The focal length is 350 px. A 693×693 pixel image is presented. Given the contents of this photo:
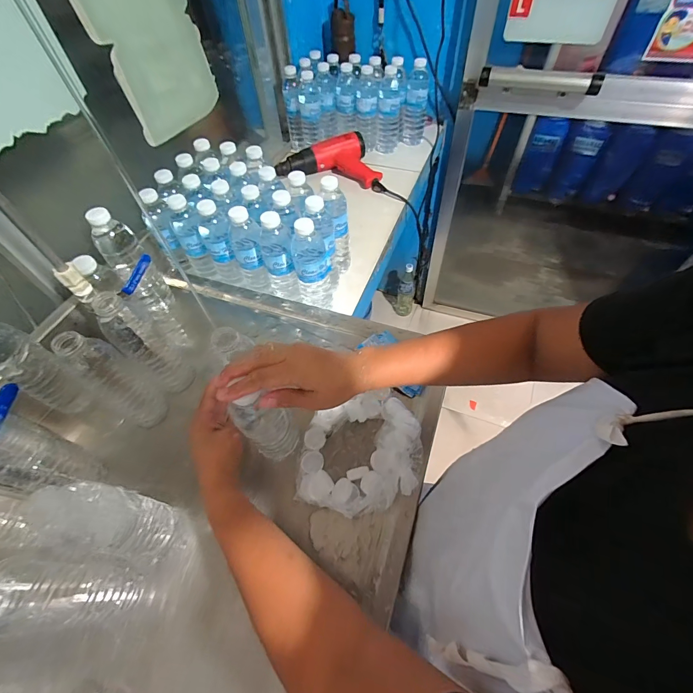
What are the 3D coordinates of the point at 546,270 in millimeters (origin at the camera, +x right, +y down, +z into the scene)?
(1115, -424, 1937)

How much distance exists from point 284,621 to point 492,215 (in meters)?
2.436

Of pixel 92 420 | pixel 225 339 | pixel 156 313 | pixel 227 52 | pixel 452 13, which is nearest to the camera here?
pixel 225 339

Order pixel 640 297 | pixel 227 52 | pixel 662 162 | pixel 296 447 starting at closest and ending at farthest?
1. pixel 640 297
2. pixel 296 447
3. pixel 227 52
4. pixel 662 162

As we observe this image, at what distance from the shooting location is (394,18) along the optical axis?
37.89 inches

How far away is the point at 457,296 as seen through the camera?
1.757 metres

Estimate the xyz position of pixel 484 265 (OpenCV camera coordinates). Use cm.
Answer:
(79.0, -46.2, 198.1)

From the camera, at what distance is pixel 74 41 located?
59.1cm

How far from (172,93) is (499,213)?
203.9 cm

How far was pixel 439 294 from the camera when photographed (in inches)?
68.03

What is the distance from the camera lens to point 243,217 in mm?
586

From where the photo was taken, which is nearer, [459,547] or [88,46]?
[459,547]

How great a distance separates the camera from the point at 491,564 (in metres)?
0.217

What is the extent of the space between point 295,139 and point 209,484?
1.034 metres

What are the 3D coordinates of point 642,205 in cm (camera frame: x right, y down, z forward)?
(158.0, -75.3, 185.2)

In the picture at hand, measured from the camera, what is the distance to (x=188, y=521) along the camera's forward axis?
0.481 metres

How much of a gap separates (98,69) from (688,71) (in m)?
1.290

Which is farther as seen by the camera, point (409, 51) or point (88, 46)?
point (409, 51)

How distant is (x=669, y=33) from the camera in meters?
0.781

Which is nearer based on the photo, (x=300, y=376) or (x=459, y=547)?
(x=459, y=547)

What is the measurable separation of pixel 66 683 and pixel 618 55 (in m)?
2.518

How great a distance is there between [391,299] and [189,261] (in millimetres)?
1225

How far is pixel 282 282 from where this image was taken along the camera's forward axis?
678mm
